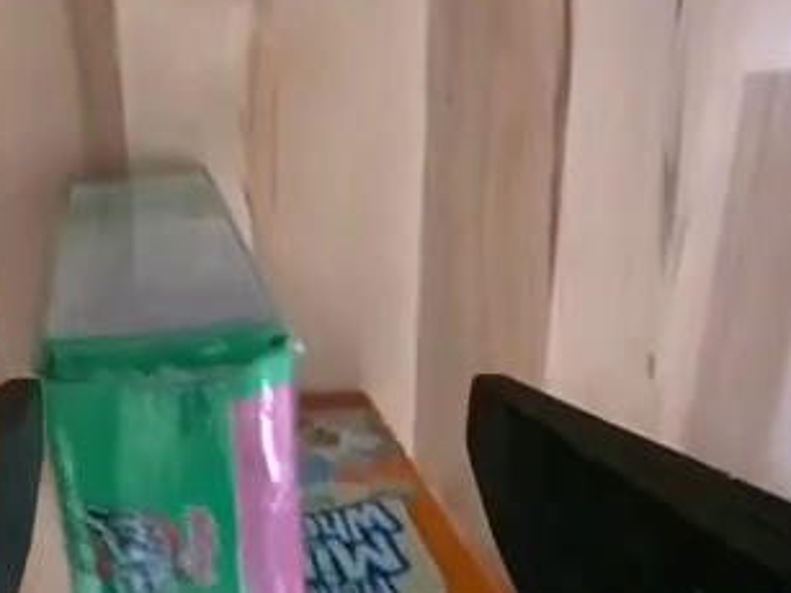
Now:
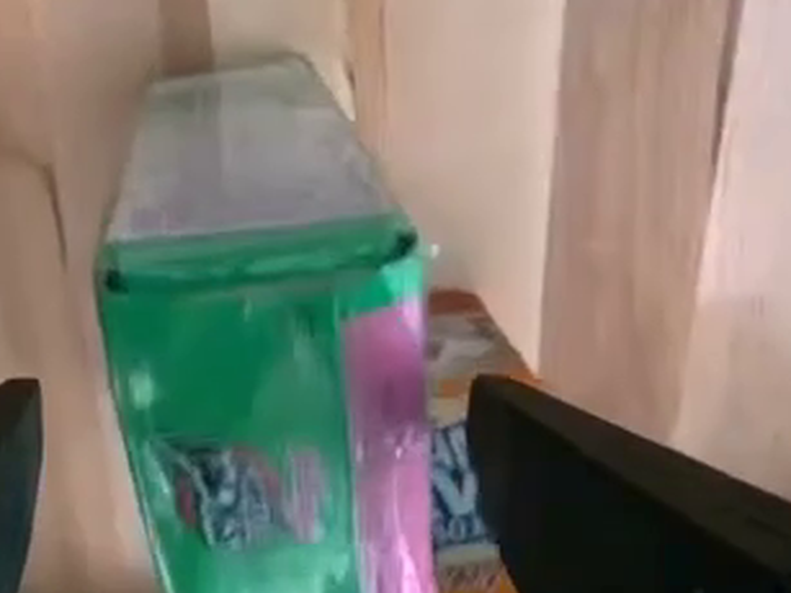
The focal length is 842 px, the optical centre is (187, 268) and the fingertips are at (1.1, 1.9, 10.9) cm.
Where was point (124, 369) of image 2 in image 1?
[58, 447]
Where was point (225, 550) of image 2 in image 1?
out of view
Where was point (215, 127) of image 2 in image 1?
[128, 236]
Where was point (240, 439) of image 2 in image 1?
[148, 507]
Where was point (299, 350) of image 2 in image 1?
[198, 431]
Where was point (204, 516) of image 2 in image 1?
[116, 572]
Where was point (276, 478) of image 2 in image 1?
[178, 538]
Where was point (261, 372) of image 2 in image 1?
[169, 449]
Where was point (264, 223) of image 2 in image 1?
[172, 322]
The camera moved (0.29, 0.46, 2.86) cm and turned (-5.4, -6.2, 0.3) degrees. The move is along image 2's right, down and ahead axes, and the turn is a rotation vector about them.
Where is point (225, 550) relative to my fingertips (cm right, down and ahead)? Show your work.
Match in image 1: out of view, so can't triangulate
Depth by eye ≈ 11.9 cm
Right of the camera = (x - centre x) × depth / focal length = (225 - 187) × 11.9 / 842 = 0.5 cm
Down from the camera = (y - centre y) × depth / focal length = (550 - 268) × 11.9 / 842 = 4.0 cm
Offset = (right, down, depth) - fingertips = (0.5, 4.0, 11.9) - (1.1, 1.9, 10.9) = (-0.6, 2.1, 1.0) cm
If I closed now, would that point be between the fingertips? no
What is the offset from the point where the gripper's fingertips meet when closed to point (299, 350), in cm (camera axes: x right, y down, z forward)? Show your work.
Match in image 1: (198, 431)
Lens distortion: small
Without the rotation = (198, 431) rotated by (5.4, 6.2, -0.3) degrees = (290, 350)
Shift in x = 290 - 299 = -9 px, too small to triangulate
Depth by eye ≈ 10.9 cm
Right of the camera = (x - centre x) × depth / focal length = (299 - 187) × 10.9 / 842 = 1.4 cm
Down from the camera = (y - centre y) × depth / focal length = (350 - 268) × 10.9 / 842 = 1.1 cm
Offset = (right, down, depth) - fingertips = (1.4, 1.1, 10.9) - (1.1, 1.9, 10.9) = (0.3, -0.8, 0.0) cm
If I closed now, would that point be between the fingertips? yes
